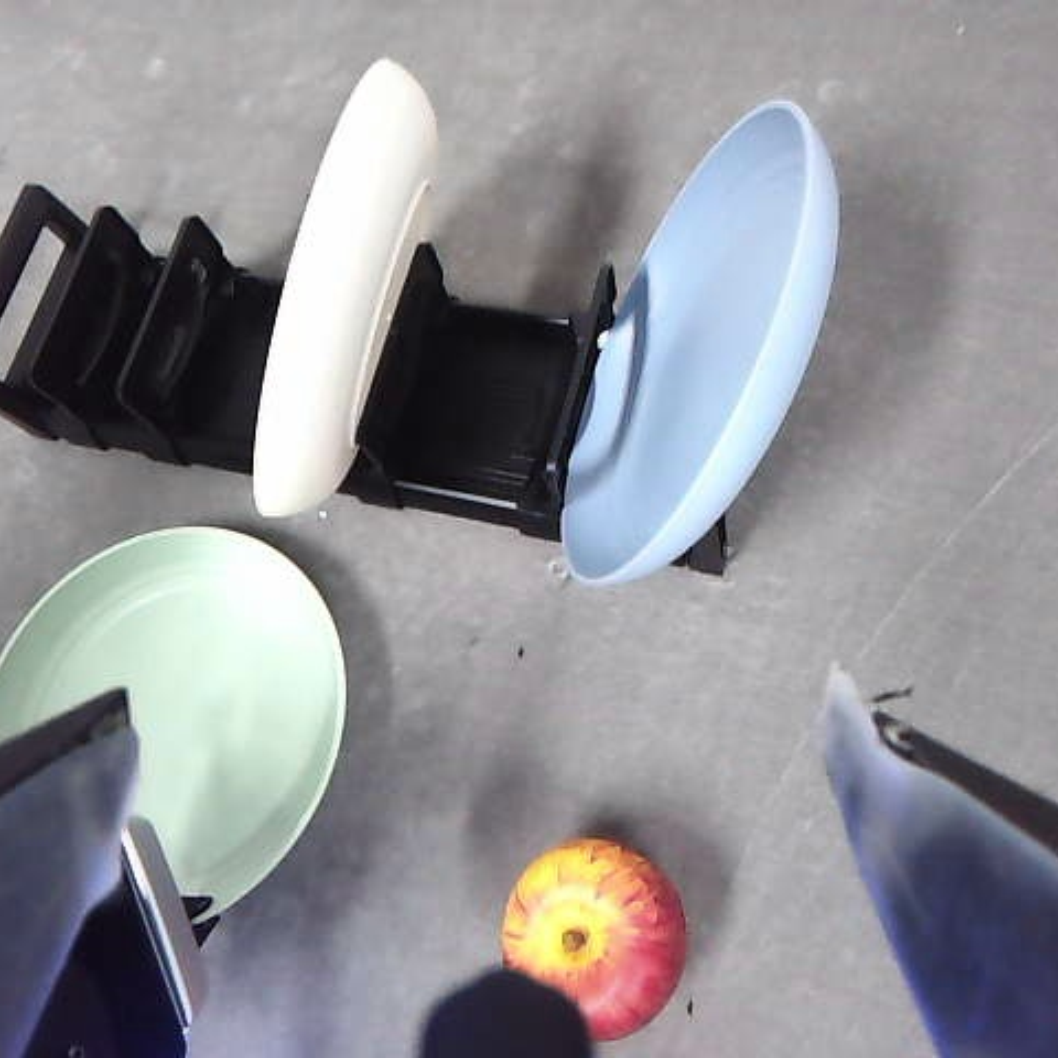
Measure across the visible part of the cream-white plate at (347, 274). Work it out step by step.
Real span ~ 17.7 cm
Edge pixels: (276, 517), (405, 71)
Span in pixels = sqrt((405 - 276)**2 + (517 - 71)**2) = 464 px
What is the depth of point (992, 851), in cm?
9.7
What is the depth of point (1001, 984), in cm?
9.6
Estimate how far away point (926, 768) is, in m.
0.11
